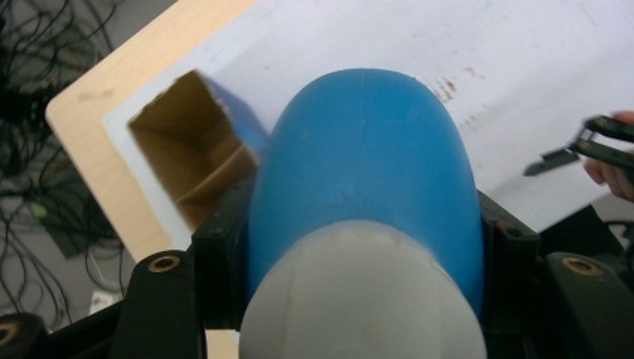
Give me the depth of pixel (554, 286). Tell me briefly.
Along the camera's viewing axis, pixel (554, 286) is 63mm out.
Tell me the distance from the camera to pixel (571, 83). Tell me briefly.
The scene depth at pixel (571, 83) is 463mm.
How much distance separates the camera from pixel (144, 90)? Answer in a sentence.
Seen from the camera, pixel (144, 90) lies at a depth of 503mm.
When you look at this picture and think about how far things are from the camera, which would you say is nearer, pixel (516, 109) or pixel (186, 178)? Answer in a sentence.
Looking at pixel (516, 109) and pixel (186, 178), what sits nearer the lens is pixel (186, 178).
How far away does pixel (503, 193) sit from the point where this was shot? Tell me briefly.
Pixel (503, 193) appears at a camera distance of 482mm.
